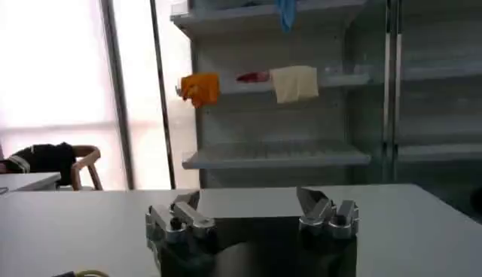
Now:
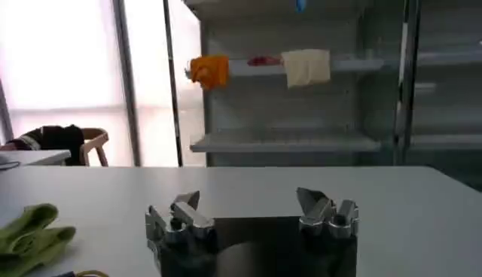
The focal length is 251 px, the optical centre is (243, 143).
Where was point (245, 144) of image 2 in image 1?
[237, 159]
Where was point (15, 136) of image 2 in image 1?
[5, 156]
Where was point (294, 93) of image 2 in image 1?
[284, 108]
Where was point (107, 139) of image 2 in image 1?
[99, 156]
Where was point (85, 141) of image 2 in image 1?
[77, 159]
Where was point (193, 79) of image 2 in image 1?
[184, 97]
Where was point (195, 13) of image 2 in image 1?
[184, 32]
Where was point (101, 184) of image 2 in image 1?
[90, 211]
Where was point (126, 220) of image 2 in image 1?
[114, 252]
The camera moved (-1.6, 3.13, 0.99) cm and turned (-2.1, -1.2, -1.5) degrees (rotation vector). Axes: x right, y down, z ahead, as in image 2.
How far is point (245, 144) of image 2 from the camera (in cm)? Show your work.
In image 1: (237, 159)
Lens distortion: small
Without the rotation = (237, 159) rotated by (2.1, 1.2, 1.5) degrees = (242, 150)
Parallax in y = 150 − 144 = 6 px, too small to triangulate
Depth by eye ≈ 122.1 cm
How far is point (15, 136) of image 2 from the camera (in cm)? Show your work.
In image 1: (5, 156)
Lens distortion: small
Without the rotation = (5, 156) rotated by (2.1, 1.2, 1.5) degrees = (15, 141)
Parallax in y = 141 − 136 = 5 px, too small to triangulate
Depth by eye ≈ 219.2 cm
